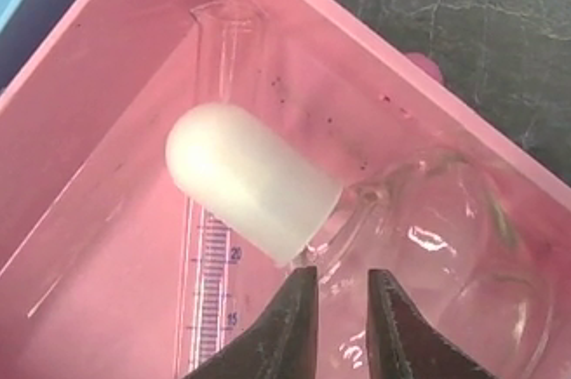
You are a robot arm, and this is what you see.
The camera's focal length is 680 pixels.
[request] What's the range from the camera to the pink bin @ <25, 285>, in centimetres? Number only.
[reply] 22.7
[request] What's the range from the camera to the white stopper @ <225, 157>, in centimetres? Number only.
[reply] 16.7
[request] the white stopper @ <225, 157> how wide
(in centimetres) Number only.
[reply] 2.6
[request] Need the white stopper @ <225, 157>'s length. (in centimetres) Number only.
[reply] 4.5
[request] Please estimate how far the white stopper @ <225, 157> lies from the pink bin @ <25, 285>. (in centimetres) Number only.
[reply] 10.6
